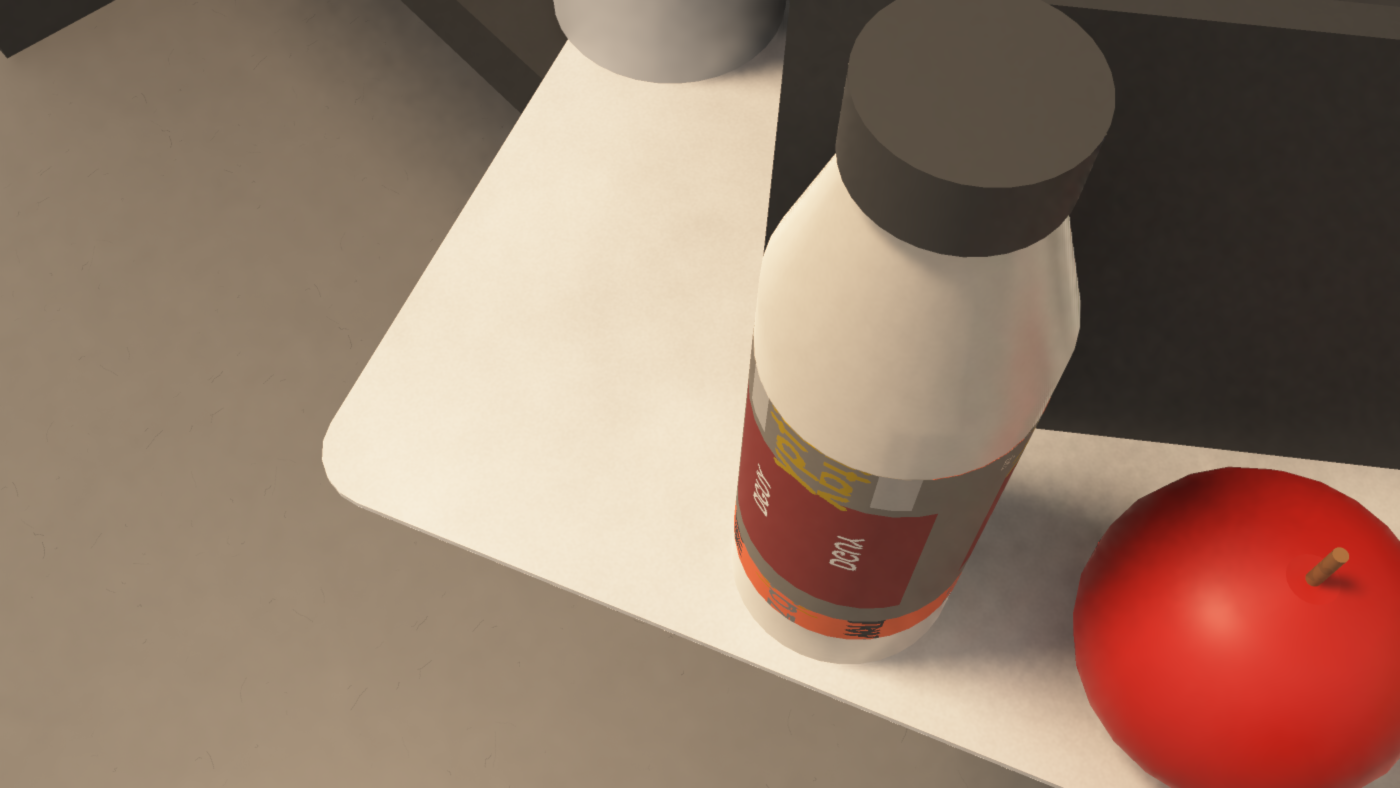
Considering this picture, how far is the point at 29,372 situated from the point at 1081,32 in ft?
3.53

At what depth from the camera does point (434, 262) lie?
0.31 meters

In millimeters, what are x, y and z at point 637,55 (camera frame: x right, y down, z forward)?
(-15, -82, 328)

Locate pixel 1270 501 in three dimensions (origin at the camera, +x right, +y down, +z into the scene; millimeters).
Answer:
(95, 18, 226)

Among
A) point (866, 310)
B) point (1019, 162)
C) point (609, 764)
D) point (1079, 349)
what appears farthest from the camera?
point (609, 764)

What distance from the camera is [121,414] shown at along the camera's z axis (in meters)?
1.05

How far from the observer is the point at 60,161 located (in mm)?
1167

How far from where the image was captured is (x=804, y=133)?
216mm

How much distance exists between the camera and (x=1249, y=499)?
8.92 inches

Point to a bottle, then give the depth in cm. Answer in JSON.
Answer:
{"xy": [913, 320], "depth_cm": 16.7}

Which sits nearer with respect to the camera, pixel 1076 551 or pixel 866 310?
pixel 866 310

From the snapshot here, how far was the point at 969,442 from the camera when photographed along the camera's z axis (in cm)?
18.3

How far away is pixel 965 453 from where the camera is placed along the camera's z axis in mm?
185

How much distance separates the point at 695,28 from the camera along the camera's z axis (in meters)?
0.32

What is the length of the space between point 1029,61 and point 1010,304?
0.03 m

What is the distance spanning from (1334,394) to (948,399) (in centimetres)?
12.9

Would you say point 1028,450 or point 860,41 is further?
point 1028,450
